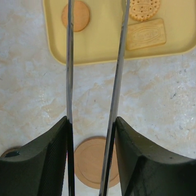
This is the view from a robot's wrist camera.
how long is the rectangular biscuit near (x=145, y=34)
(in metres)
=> It's about 0.053 m long.
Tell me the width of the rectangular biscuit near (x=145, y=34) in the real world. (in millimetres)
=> Probably around 35 mm.
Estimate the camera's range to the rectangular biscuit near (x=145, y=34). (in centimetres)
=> Maybe 24.9 cm.
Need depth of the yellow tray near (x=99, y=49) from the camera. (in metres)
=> Roughly 0.268 m from the viewpoint.
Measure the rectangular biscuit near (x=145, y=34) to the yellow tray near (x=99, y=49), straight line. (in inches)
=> approx 2.7 in
